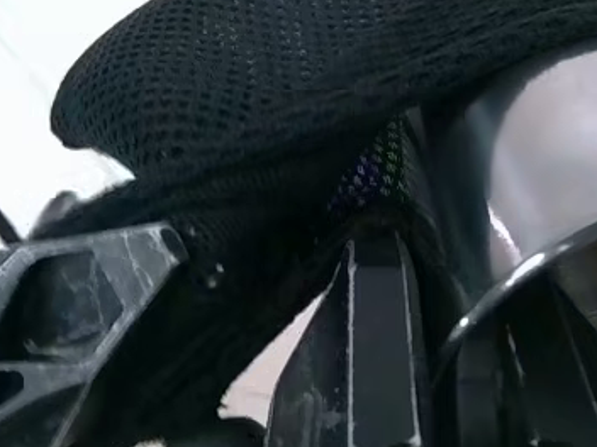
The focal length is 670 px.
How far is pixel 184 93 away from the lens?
0.098m

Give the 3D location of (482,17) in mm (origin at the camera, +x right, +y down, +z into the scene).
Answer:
(23, -26, 80)

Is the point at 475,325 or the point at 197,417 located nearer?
the point at 475,325

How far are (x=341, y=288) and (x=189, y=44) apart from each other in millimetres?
52

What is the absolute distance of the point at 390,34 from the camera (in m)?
0.081

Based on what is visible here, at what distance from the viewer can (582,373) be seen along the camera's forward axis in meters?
0.063

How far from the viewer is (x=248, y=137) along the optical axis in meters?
0.079

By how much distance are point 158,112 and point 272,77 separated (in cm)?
1.7

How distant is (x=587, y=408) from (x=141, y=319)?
0.048 meters

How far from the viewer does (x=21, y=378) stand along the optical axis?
3.22 inches

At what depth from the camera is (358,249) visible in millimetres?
75

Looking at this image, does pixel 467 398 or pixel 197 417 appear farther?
pixel 197 417

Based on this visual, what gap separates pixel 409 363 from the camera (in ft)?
0.210

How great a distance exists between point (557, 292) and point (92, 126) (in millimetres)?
74

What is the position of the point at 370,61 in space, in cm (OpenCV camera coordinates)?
(0.9, -2.0, 8.0)

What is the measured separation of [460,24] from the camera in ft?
0.263

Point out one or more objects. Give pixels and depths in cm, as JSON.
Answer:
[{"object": "black drawstring pouch", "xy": [289, 51], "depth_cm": 9.8}]
